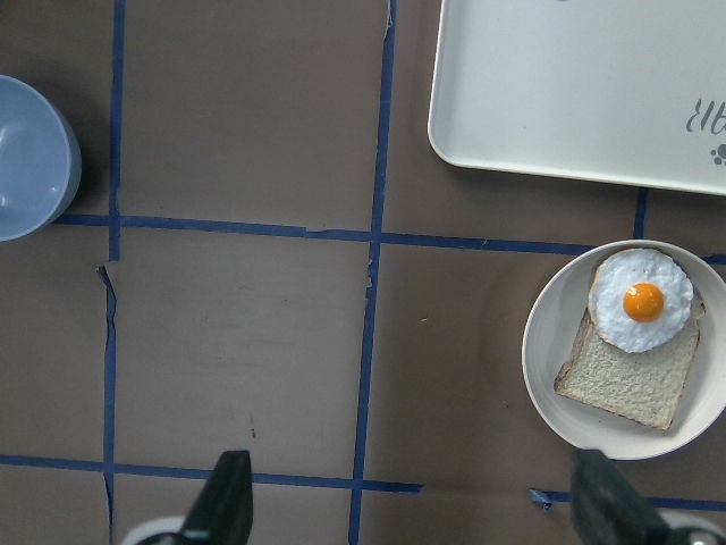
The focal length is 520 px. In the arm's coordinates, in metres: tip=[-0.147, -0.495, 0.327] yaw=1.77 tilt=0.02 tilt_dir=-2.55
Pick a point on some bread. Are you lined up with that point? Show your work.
Bread: pixel (636, 386)
Where the gripper would land: (382, 304)
Gap right in the image ~ 0.228 m
Gap up in the image ~ -0.074 m
Image right, in the arm's axes = (cos(yaw), sin(yaw)) = (cos(1.77), sin(1.77)) = (-0.198, 0.980)
Image up, in the arm's axes = (-sin(yaw), cos(yaw)) = (-0.980, -0.198)
Move = gap right * image right + gap up * image up = 0.228 * (-0.198, 0.980) + (-0.074) * (-0.980, -0.198) = (0.027, 0.238) m
Target = tip + move = (-0.147, -0.495) + (0.027, 0.238) = (-0.120, -0.257) m
Length of the move = sqrt(0.027**2 + 0.238**2) = 0.240 m
Lined up (within 0.02 m)? 0.240 >= 0.02, so no
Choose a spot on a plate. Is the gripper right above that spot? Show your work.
Plate: pixel (585, 426)
Where the gripper would land: (382, 304)
Gap right in the image ~ 0.187 m
Gap up in the image ~ -0.114 m
Image right, in the arm's axes = (cos(yaw), sin(yaw)) = (cos(1.77), sin(1.77)) = (-0.198, 0.980)
Image up, in the arm's axes = (-sin(yaw), cos(yaw)) = (-0.980, -0.198)
Move = gap right * image right + gap up * image up = 0.187 * (-0.198, 0.980) + (-0.114) * (-0.980, -0.198) = (0.075, 0.206) m
Target = tip + move = (-0.147, -0.495) + (0.075, 0.206) = (-0.072, -0.289) m
Length of the move = sqrt(0.075**2 + 0.206**2) = 0.219 m
Lined up (within 0.02 m)? 0.219 >= 0.02, so no
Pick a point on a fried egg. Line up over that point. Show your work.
Fried egg: pixel (641, 292)
Where the gripper would land: (382, 304)
Gap right in the image ~ 0.221 m
Gap up in the image ~ 0.015 m
Image right, in the arm's axes = (cos(yaw), sin(yaw)) = (cos(1.77), sin(1.77)) = (-0.198, 0.980)
Image up, in the arm's axes = (-sin(yaw), cos(yaw)) = (-0.980, -0.198)
Move = gap right * image right + gap up * image up = 0.221 * (-0.198, 0.980) + 0.015 * (-0.980, -0.198) = (-0.058, 0.214) m
Target = tip + move = (-0.147, -0.495) + (-0.058, 0.214) = (-0.205, -0.281) m
Length of the move = sqrt((-0.058)**2 + 0.214**2) = 0.222 m
Lined up before the move (within 0.02 m)? 0.222 >= 0.02, so no
